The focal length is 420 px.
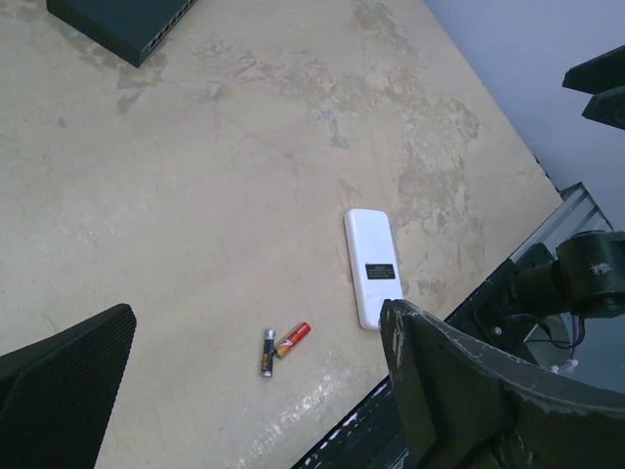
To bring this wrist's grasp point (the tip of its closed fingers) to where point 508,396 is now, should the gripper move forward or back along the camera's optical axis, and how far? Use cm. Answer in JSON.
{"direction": "back", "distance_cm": 7.4}

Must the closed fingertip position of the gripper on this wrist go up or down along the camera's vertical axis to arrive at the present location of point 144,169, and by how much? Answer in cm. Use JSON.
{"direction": "up", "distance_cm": 8.7}

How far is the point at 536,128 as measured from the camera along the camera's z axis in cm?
74.1

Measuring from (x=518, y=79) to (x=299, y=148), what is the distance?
46.3cm

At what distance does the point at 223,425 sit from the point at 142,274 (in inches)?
5.72

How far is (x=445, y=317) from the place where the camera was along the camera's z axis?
501 mm

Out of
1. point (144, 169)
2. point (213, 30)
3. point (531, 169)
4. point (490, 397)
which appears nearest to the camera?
point (490, 397)

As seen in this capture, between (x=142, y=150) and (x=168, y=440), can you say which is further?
(x=142, y=150)

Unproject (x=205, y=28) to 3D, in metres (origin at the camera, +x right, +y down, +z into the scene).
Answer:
(-0.126, -0.240, 0.483)

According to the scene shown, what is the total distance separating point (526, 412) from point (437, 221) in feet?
1.653

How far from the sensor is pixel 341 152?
51.4 cm

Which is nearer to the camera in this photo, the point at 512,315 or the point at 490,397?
the point at 490,397

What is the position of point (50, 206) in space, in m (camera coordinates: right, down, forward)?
(-0.221, -0.023, 0.337)

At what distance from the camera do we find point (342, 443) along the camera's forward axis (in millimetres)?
385

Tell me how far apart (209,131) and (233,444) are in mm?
301

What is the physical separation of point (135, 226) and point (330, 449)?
10.53 inches

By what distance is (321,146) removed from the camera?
0.503 m

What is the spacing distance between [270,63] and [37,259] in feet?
1.125

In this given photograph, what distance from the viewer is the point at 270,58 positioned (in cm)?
51.5

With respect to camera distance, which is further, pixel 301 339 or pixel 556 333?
pixel 556 333

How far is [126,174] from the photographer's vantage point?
0.378 meters

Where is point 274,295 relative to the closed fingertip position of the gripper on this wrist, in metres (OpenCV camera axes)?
(-0.019, 0.034, 0.260)

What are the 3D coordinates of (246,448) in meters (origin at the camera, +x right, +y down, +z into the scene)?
(-0.056, 0.180, 0.346)

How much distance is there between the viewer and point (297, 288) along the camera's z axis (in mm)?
421

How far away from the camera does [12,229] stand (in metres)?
0.317

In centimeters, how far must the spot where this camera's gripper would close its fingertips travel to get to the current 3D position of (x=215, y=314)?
24.1

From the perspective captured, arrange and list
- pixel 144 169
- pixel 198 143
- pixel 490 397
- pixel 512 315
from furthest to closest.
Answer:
pixel 512 315, pixel 198 143, pixel 144 169, pixel 490 397
